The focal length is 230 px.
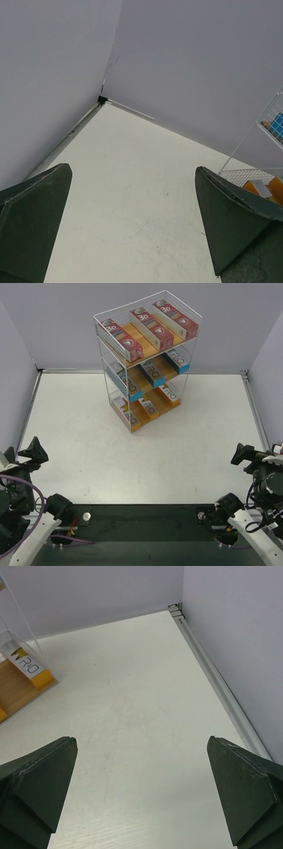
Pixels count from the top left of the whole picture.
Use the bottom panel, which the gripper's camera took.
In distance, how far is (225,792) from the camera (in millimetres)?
112

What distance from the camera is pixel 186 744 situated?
46.1 centimetres

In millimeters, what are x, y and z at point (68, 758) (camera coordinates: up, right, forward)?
(-30, -42, 133)

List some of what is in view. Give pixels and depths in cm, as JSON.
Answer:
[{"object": "metal rail", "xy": [220, 690], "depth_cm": 53.9}]

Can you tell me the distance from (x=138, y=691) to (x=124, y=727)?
101mm

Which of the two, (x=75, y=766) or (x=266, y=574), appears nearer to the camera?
(x=266, y=574)

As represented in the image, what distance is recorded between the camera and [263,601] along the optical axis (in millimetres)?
379

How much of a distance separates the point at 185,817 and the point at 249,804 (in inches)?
13.01

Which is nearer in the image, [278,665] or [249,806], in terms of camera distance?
[249,806]

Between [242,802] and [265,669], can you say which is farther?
[265,669]

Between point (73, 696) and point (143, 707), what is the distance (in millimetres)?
174

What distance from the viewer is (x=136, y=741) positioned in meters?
0.47

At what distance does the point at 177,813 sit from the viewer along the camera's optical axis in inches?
15.25

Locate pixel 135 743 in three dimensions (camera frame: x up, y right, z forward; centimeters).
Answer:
(-7.3, -1.1, 47.1)

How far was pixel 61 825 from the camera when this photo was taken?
39.2 centimetres

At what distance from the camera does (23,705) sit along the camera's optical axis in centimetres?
54.8

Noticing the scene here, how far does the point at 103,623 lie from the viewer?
743mm

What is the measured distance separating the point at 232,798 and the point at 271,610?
367 mm
